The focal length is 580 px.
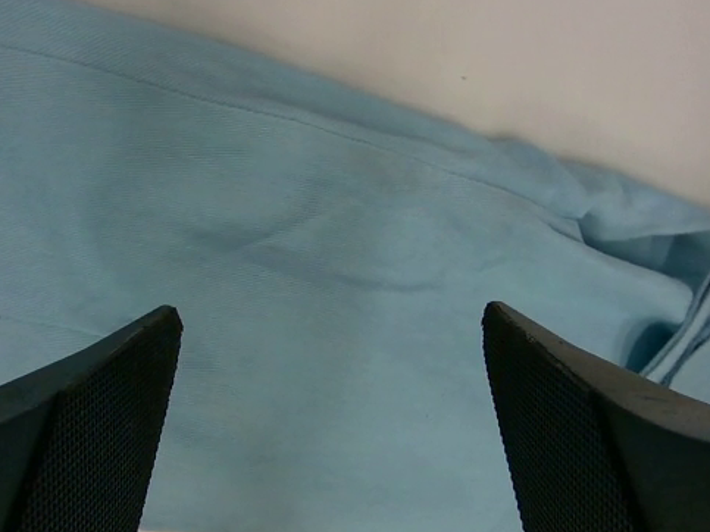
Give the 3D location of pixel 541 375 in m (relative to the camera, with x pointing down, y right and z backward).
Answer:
(0.020, 0.034, -0.108)

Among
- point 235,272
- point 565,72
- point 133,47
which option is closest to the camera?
point 133,47

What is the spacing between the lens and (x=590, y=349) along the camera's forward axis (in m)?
0.395

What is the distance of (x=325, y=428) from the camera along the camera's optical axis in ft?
1.048

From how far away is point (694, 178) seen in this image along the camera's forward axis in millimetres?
422

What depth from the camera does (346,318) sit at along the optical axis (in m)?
0.312

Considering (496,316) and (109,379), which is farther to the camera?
(496,316)

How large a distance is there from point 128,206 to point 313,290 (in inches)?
3.96

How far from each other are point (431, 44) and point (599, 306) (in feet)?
0.662

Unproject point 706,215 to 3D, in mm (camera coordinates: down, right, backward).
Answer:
(-35, 244, -406)

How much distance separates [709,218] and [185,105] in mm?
357

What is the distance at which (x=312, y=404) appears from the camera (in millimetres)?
313

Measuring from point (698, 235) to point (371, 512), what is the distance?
11.37 inches

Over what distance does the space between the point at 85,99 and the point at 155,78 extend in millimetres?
31

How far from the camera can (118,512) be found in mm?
107

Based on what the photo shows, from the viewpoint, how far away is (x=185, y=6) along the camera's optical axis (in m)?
0.254

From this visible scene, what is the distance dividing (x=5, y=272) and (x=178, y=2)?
14.2cm

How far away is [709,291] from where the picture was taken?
401 mm

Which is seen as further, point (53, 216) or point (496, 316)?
point (53, 216)

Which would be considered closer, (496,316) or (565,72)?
(496,316)

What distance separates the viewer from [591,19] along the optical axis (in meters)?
0.354

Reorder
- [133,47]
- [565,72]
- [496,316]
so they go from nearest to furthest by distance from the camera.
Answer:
[496,316] → [133,47] → [565,72]

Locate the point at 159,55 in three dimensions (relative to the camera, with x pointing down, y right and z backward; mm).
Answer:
(-93, -87, -247)
